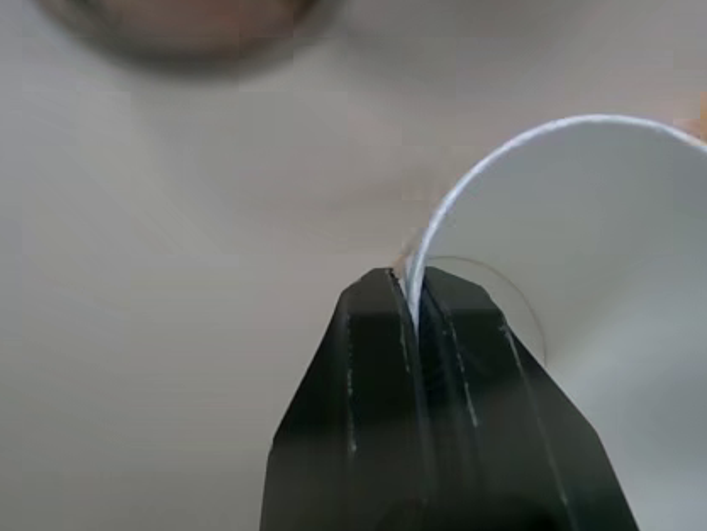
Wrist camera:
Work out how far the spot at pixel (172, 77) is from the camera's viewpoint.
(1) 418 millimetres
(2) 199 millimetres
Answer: 2
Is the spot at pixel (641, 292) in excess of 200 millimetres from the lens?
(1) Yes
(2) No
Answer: 2
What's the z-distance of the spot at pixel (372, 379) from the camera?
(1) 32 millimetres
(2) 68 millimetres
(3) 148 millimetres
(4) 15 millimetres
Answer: 2
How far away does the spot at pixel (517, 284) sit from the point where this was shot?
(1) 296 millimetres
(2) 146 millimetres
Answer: 2
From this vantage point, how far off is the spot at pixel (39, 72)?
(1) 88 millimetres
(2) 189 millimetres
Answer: 2
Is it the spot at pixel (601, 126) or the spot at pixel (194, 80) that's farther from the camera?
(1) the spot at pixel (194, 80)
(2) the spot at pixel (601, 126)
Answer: 1
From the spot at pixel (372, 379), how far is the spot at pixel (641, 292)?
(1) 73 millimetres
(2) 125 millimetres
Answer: 1
